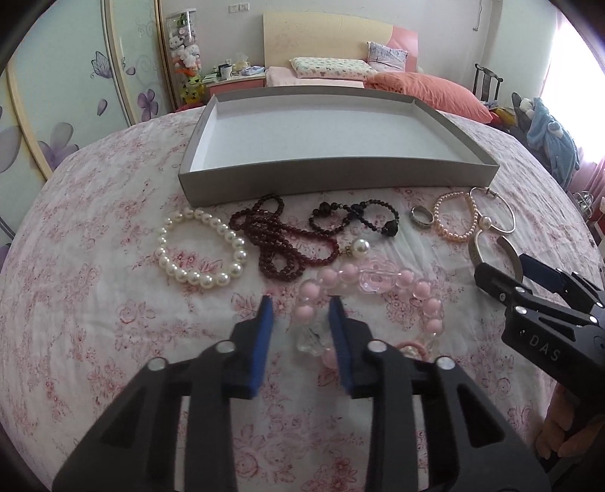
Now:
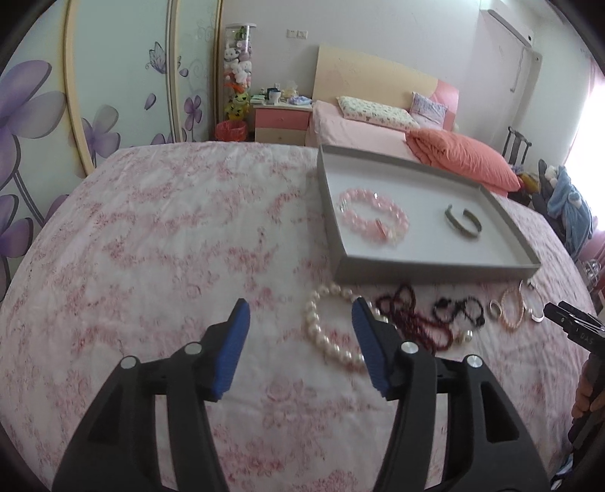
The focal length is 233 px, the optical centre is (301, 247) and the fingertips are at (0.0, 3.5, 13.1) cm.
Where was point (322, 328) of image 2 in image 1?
[169, 251]
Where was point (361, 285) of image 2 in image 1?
[221, 205]
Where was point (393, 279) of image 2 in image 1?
[260, 192]
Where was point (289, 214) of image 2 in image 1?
[173, 161]
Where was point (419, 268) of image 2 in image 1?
[283, 169]
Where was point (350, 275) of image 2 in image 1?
[202, 194]
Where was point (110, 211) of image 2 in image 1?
[53, 206]
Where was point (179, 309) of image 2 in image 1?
[81, 259]
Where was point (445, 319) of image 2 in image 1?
[329, 229]
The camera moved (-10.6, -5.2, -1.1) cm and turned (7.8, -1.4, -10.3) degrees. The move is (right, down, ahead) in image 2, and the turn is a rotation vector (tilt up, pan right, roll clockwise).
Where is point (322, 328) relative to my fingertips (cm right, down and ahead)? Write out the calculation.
In image 1: (169, 251)
Lens distortion: too large to triangulate
Estimated depth ≈ 16.2 cm
Right of the camera ≈ 1.5 cm
Down from the camera ≈ 5.9 cm
From the fingertips = (right, down, depth) - fingertips = (1.5, 5.9, 16.2) - (0.0, 3.5, 13.1) = (1.5, 2.4, 3.1) cm
If I closed now, would that point be between the fingertips? no
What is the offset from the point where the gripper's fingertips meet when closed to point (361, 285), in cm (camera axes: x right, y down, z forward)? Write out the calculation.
In image 1: (221, 205)
Lens distortion: small
Without the rotation = (221, 205) rotated by (-7.8, 1.4, 10.3) degrees = (234, 225)
Shift in x = 234 - 361 = -127 px
Pixels from centre = 234 - 301 = -67 px
Depth = (focal length · move right - pixels from centre · move ahead) / shift = (233 · (-10.6) - (-67) · (-1.1)) / (-127) = (-2469.8 - 73.7) / (-127) = -2543.5 / (-127) = 20.0 cm
Right of the camera ≈ 5.3 cm
Down from the camera ≈ 3.4 cm
From the fingertips = (right, down, depth) - fingertips = (5.3, 3.4, 20.0) - (0.0, 3.5, 13.1) = (5.3, -0.1, 6.9) cm
If I closed now, would that point be between the fingertips? no
